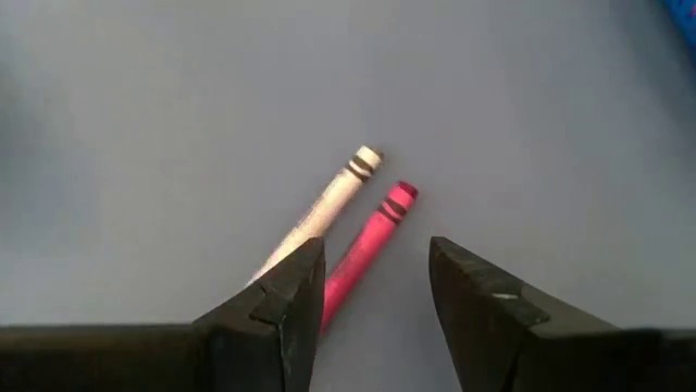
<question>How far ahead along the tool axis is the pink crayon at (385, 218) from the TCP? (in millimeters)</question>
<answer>That'd be 18 mm.</answer>
